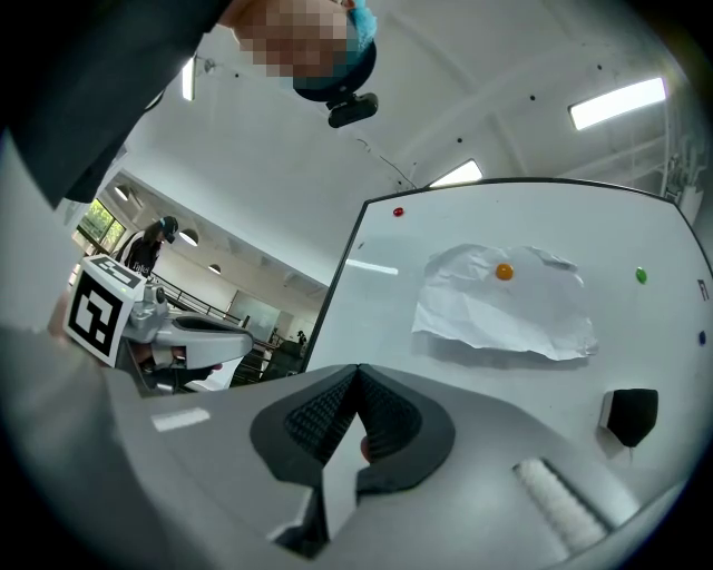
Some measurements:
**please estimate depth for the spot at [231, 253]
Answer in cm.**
Looks like 542.9 centimeters.

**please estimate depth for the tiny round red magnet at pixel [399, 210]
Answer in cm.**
Looks like 45.4 centimeters.

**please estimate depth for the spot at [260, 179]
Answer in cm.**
Looks like 250.1 centimeters.

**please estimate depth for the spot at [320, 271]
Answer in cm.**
Looks like 333.2 centimeters.

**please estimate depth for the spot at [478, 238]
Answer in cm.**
Looks like 30.2 centimeters.

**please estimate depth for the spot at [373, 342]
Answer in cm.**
Looks like 30.7 centimeters.

